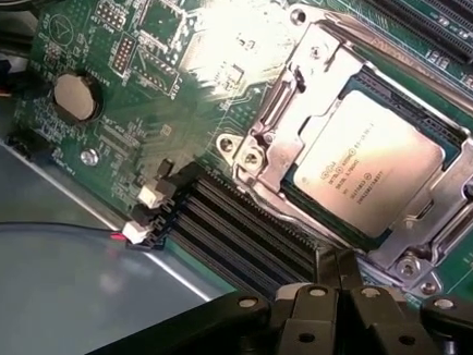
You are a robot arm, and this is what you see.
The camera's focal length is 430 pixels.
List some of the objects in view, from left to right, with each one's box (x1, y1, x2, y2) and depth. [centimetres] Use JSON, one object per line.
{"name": "white plastic connector", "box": [122, 221, 151, 244], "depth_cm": 17.3}
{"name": "white plastic connector", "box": [137, 183, 166, 209], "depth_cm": 16.4}
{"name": "black memory slot", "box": [155, 164, 316, 298], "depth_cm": 17.8}

